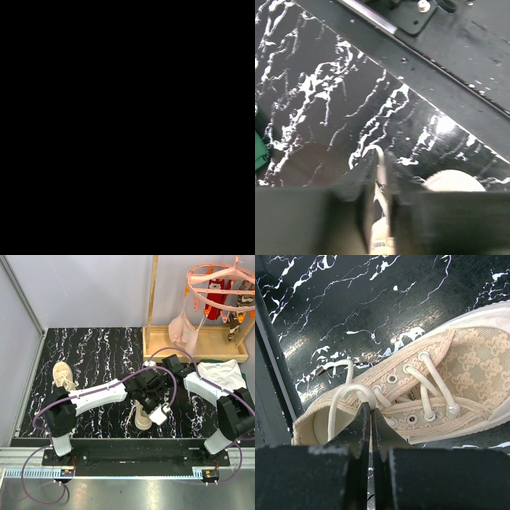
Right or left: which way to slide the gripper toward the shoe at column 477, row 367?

Right, no doubt.

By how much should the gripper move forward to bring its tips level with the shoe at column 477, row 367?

3.4 centimeters.

